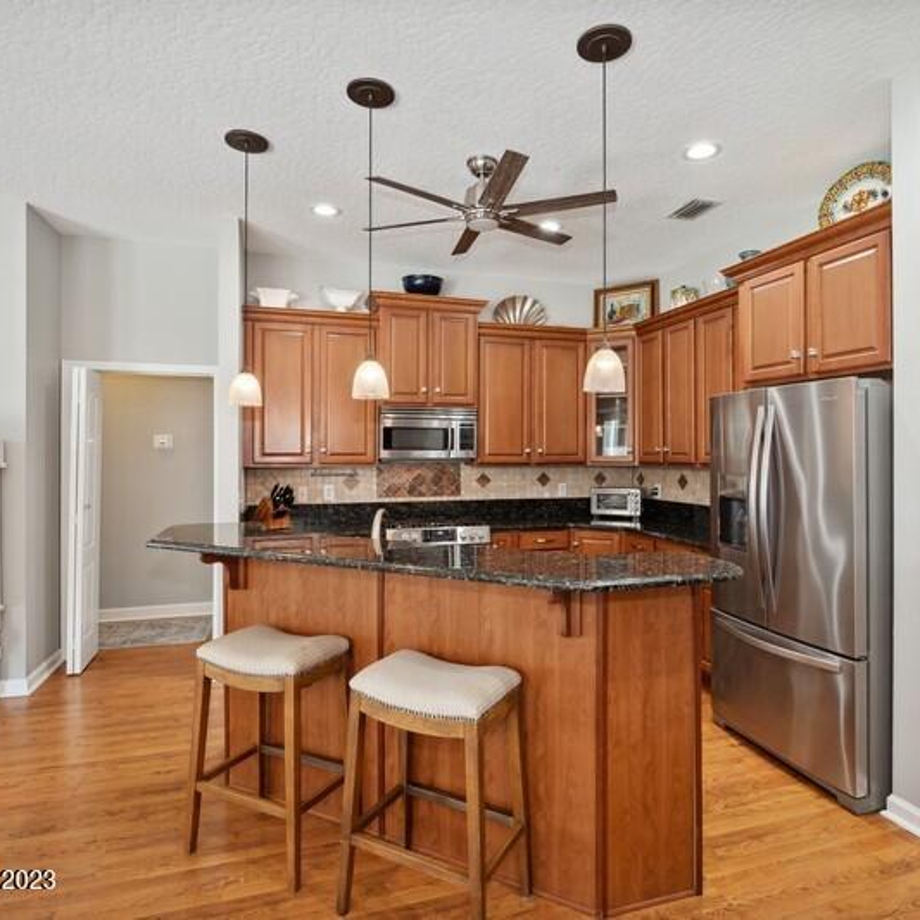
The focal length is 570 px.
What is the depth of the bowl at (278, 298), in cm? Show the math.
Endpoints: (254, 294), (298, 297)
Physical size ≈ 31.6 cm
Apparent size = sqrt((298 - 254)^2 + (297 - 294)^2) = 44 px
Distance from the camera = focal length * physical size / apparent size = 570 * 31.6 / 44 = 409.4 cm
